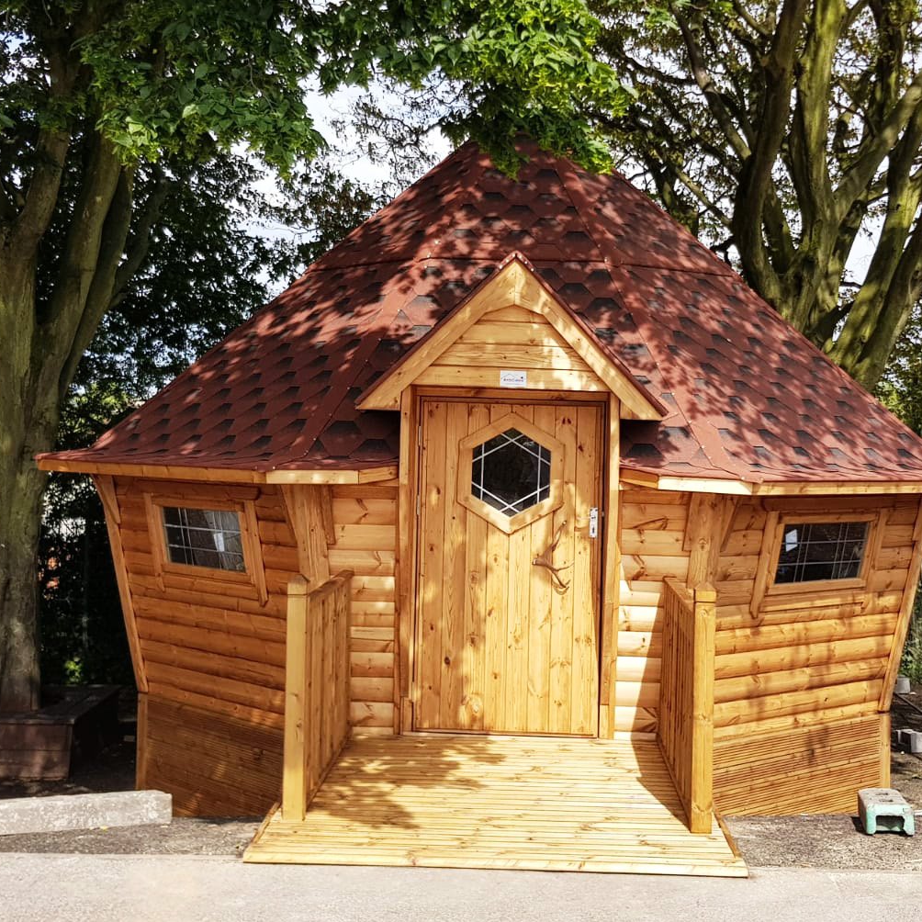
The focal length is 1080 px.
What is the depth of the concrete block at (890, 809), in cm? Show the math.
Edge pixels: (858, 812), (914, 812)
Actual span ≈ 33.0 cm
Span in the image = 914 − 858 = 56 px
Depth = focal length × actual span ÷ span in the image = 1080 × 33.0 ÷ 56 = 636.4 cm
